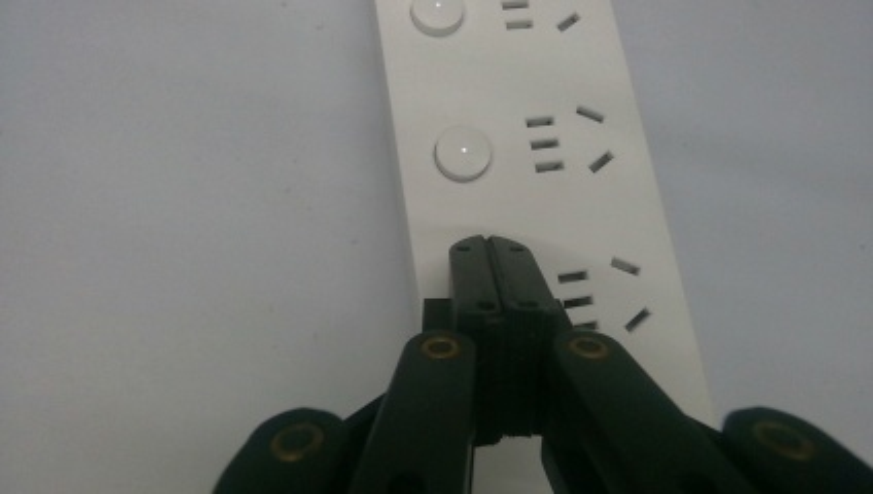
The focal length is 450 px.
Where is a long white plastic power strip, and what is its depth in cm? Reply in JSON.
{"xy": [526, 163], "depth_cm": 12.1}
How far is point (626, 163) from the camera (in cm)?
12.3
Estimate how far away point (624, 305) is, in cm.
11.5
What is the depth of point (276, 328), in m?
0.14
